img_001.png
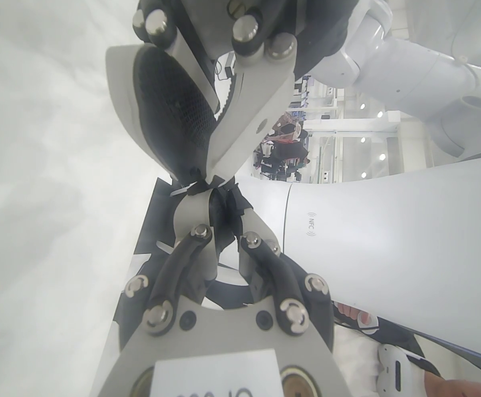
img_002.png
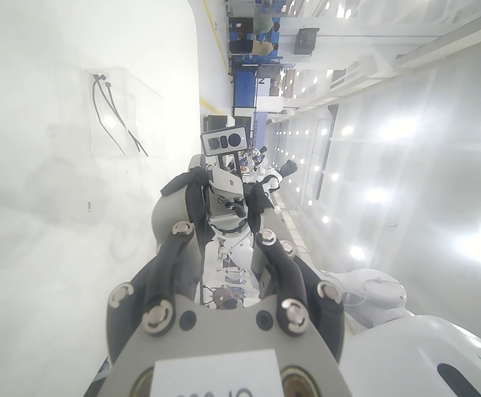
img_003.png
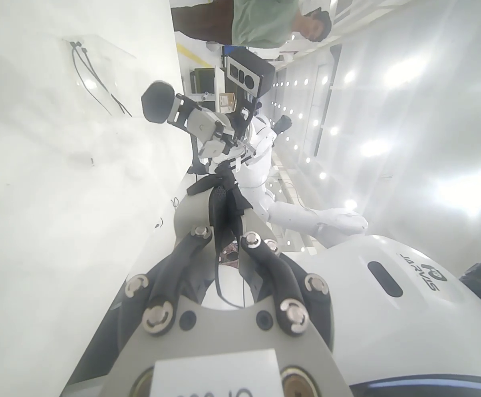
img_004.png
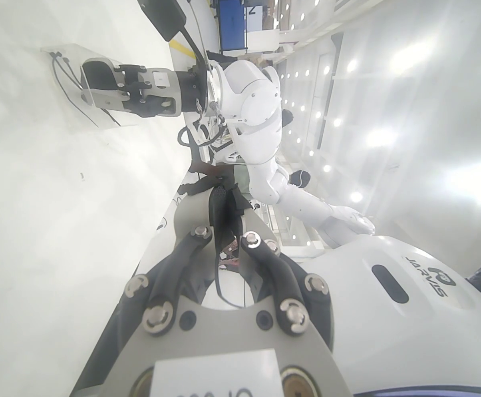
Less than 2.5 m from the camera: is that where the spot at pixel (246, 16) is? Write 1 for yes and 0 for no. 0
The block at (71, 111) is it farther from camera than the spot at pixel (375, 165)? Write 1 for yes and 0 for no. 0
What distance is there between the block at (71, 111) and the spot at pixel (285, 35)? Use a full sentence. The distance separating the block at (71, 111) and the spot at pixel (285, 35) is roughly 7.426 m.
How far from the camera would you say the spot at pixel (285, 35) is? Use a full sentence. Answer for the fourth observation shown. The spot at pixel (285, 35) has a depth from the camera of 5.500 m.
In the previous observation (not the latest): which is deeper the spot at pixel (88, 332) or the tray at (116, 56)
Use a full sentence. Of the spot at pixel (88, 332) and the tray at (116, 56), the one with the larger depth is the tray at (116, 56).
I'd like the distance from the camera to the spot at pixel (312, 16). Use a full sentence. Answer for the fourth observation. Looking through the camera, the spot at pixel (312, 16) is about 4.994 m away.
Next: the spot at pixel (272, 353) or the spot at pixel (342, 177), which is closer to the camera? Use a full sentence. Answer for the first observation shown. Between the spot at pixel (272, 353) and the spot at pixel (342, 177), the one more in the foreground is the spot at pixel (272, 353).
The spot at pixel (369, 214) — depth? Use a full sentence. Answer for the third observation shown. From where the picture was taken, the spot at pixel (369, 214) is about 4.862 m away.
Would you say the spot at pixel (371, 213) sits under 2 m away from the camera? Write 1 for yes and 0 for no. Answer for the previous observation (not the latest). 0
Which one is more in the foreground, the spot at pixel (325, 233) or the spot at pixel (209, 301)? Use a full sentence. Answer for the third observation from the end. Between the spot at pixel (325, 233) and the spot at pixel (209, 301), the one more in the foreground is the spot at pixel (209, 301).
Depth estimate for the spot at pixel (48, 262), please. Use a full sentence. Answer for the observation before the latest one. From the lens, the spot at pixel (48, 262) is about 0.190 m away.
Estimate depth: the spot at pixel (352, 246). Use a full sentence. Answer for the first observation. By my estimate, the spot at pixel (352, 246) is 0.272 m from the camera.
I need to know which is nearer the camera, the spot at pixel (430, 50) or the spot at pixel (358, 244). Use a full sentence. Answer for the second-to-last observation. Weighing the spot at pixel (430, 50) against the spot at pixel (358, 244) for camera distance, the nearer is the spot at pixel (358, 244).
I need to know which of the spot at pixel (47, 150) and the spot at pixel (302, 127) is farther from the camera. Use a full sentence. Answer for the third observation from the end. Comparing the spot at pixel (302, 127) and the spot at pixel (47, 150), the more distant object is the spot at pixel (302, 127).
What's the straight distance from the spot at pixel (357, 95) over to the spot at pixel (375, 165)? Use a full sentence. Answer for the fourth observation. The distance separating the spot at pixel (357, 95) and the spot at pixel (375, 165) is roughly 1.834 m.
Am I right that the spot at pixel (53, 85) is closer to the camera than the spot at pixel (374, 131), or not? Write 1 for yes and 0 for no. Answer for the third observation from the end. 1
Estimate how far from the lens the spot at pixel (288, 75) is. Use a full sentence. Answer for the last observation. Relative to the camera, the spot at pixel (288, 75) sits at a depth of 6.360 m.
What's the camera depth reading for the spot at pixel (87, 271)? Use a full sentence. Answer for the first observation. The camera sees the spot at pixel (87, 271) at a depth of 0.209 m.
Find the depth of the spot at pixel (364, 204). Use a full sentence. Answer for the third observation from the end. In camera coordinates, the spot at pixel (364, 204) has a depth of 4.793 m.
